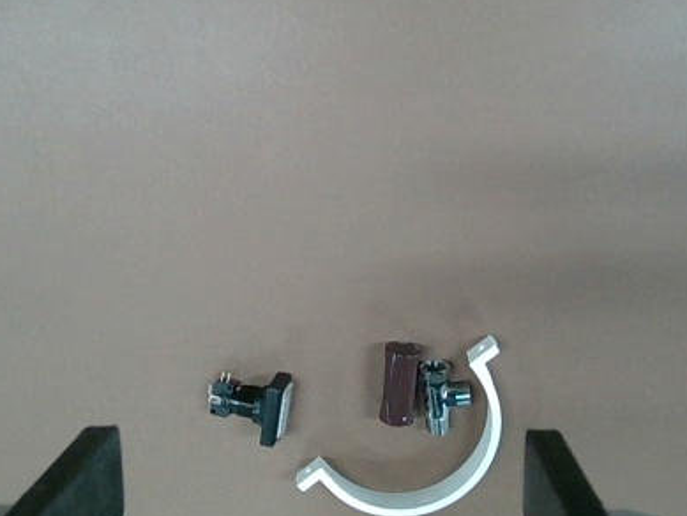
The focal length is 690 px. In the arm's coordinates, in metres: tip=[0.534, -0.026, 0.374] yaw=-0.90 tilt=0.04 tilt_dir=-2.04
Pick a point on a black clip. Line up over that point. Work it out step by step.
Black clip: pixel (258, 403)
Where the gripper would land: (344, 229)
Offset right in the picture ~ -0.071 m
Offset up in the picture ~ -0.136 m
Picture right, in the arm's axes = (cos(yaw), sin(yaw)) = (cos(-0.90), sin(-0.90)) = (0.622, -0.783)
Picture up, in the arm's axes = (-sin(yaw), cos(yaw)) = (0.783, 0.622)
Move = offset right * picture right + offset up * picture up = -0.071 * (0.622, -0.783) + (-0.136) * (0.783, 0.622) = (-0.151, -0.029) m
New position = tip + move = (0.534, -0.026) + (-0.151, -0.029) = (0.383, -0.055) m
Distance to move = sqrt((-0.151)**2 + (-0.029)**2) = 0.154 m
Lined up to begin with (within 0.02 m)? 0.154 >= 0.02, so no
